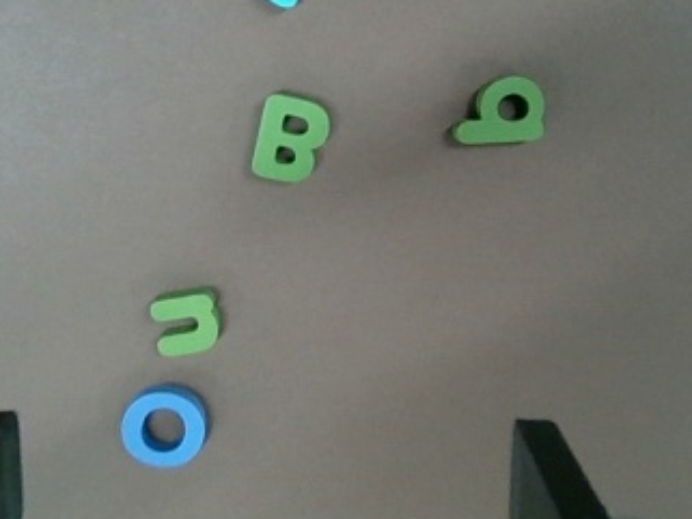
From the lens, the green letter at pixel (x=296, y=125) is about 314 millimeters away.
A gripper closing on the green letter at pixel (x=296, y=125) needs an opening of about 23 millimeters.
